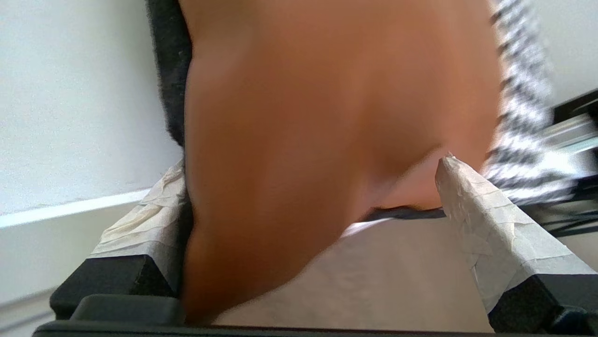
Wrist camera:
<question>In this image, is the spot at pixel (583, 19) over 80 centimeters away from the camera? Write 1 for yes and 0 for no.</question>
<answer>0</answer>
